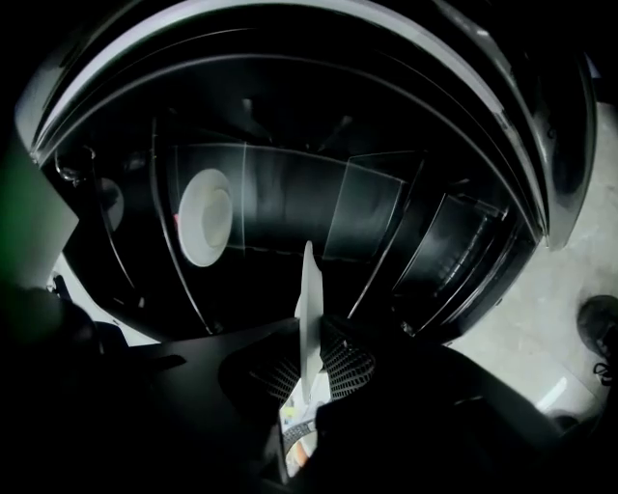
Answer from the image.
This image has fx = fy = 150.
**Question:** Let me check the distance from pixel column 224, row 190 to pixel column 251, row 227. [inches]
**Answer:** 6.1 in

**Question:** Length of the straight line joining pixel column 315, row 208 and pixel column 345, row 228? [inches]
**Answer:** 3.8 in

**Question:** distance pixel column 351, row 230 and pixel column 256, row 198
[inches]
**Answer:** 9.9 in

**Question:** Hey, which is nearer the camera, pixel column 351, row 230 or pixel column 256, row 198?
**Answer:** pixel column 256, row 198

